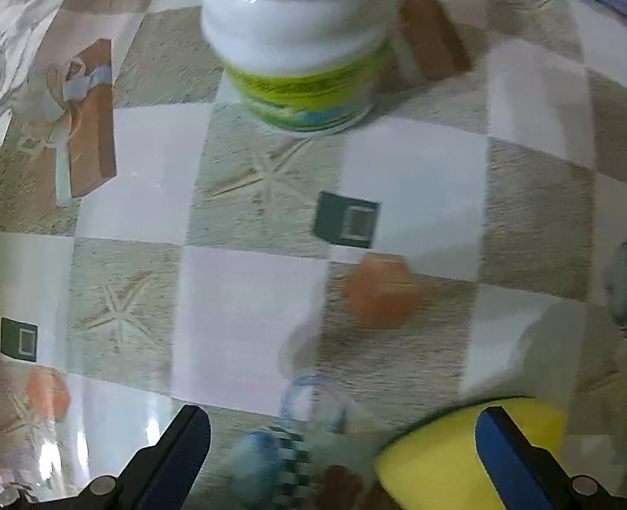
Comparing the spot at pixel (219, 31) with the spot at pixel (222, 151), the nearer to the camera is the spot at pixel (219, 31).
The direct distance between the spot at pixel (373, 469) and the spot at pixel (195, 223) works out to 12.0 centimeters.
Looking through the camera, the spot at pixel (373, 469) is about 12.4 centimeters away.
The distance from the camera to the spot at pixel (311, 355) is 13.1 centimeters.
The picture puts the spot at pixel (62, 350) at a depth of 13.7 centimeters.
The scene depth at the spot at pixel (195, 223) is 13.9 centimeters.
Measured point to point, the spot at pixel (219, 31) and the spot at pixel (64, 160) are 11.9 centimeters apart.
